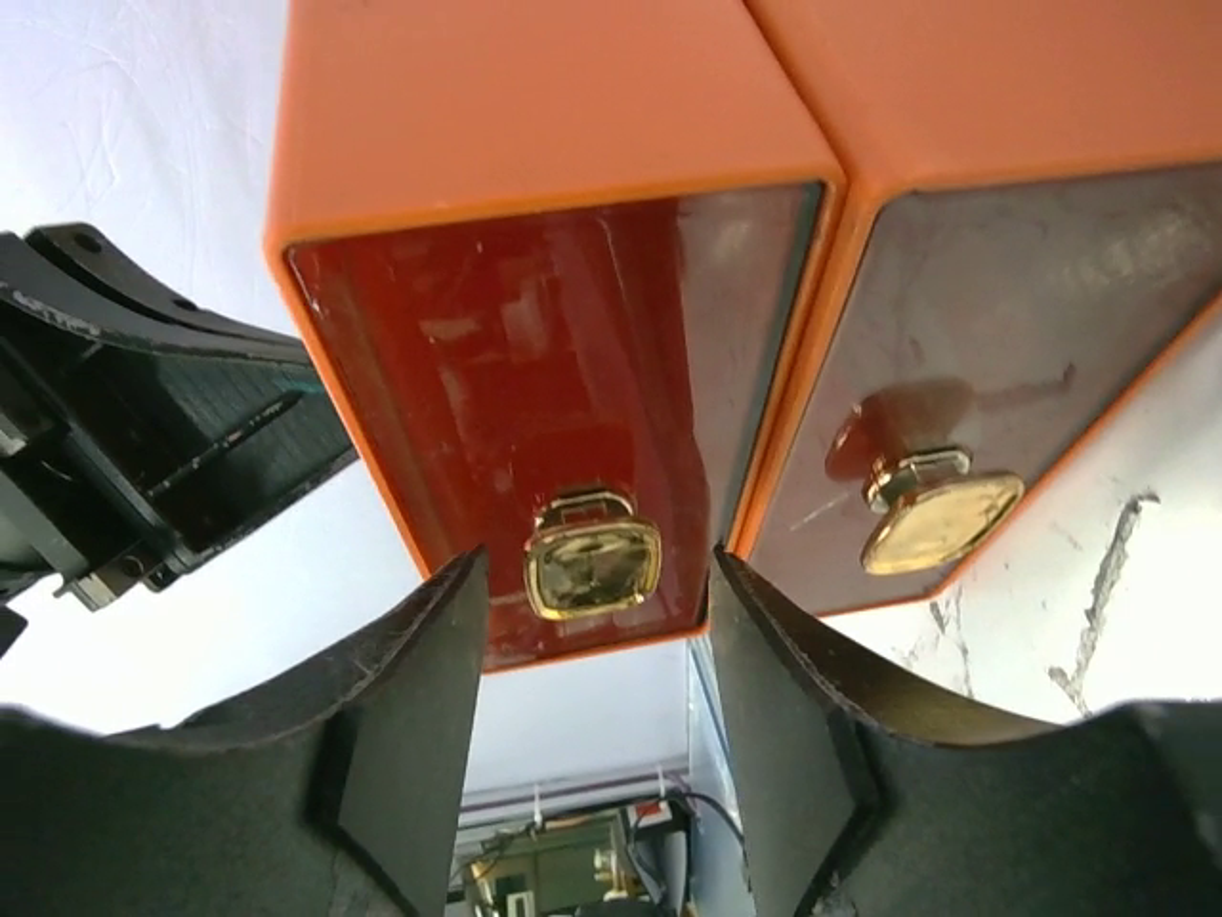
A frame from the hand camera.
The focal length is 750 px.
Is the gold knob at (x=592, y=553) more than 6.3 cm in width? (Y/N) N.
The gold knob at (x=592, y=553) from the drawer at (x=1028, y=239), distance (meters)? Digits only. 0.090
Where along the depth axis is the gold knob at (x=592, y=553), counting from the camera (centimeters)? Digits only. 14.7
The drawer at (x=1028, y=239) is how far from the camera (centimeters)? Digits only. 10.3
